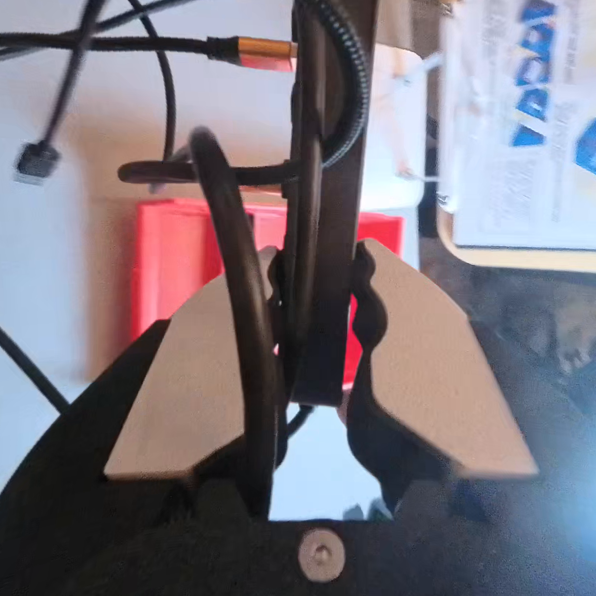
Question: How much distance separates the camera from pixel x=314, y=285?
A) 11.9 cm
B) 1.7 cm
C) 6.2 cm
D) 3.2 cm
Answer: A

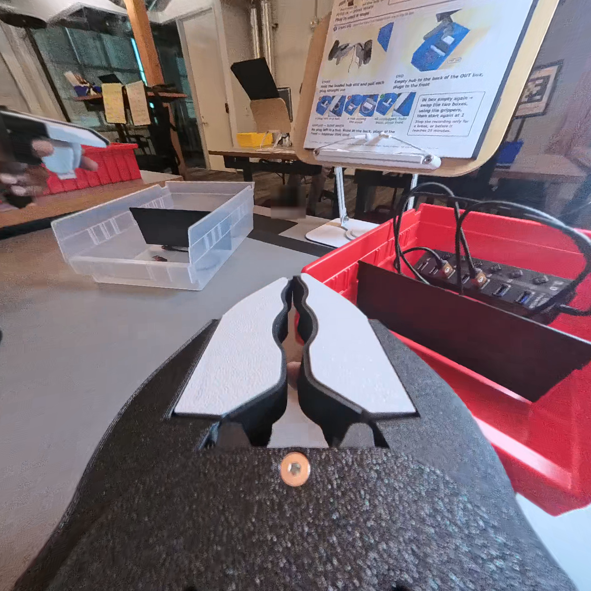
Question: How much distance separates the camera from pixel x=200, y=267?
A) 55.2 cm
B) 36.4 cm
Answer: B

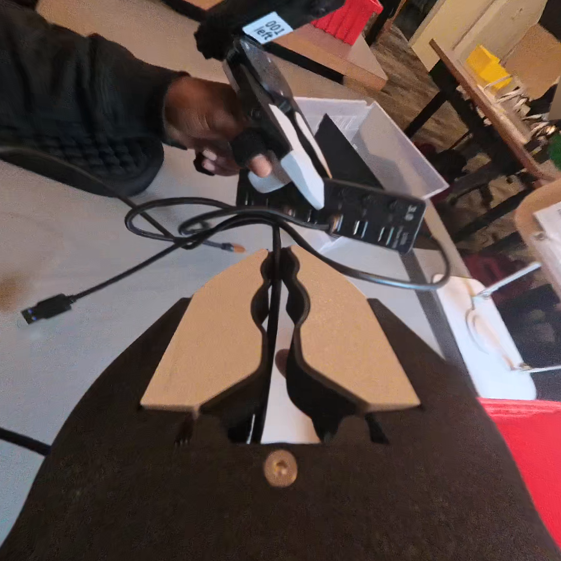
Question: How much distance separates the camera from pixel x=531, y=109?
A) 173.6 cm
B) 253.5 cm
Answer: A

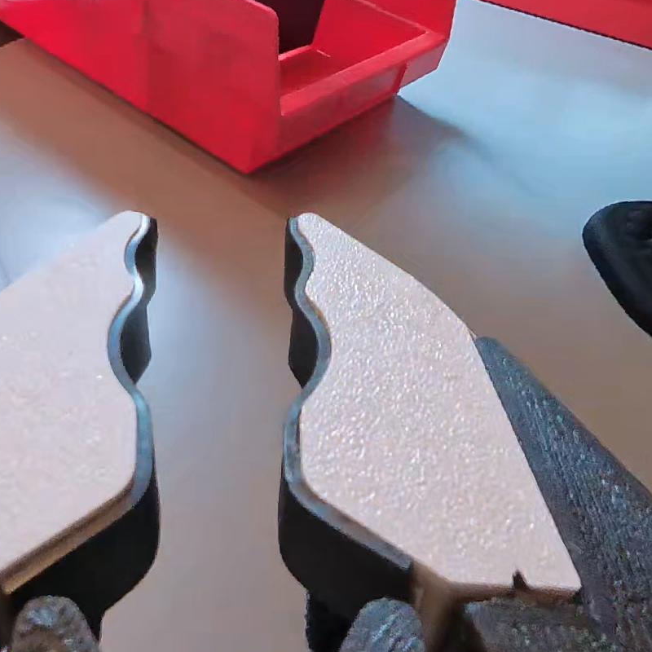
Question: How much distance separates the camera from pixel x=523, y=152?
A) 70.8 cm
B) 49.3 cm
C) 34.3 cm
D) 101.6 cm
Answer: B

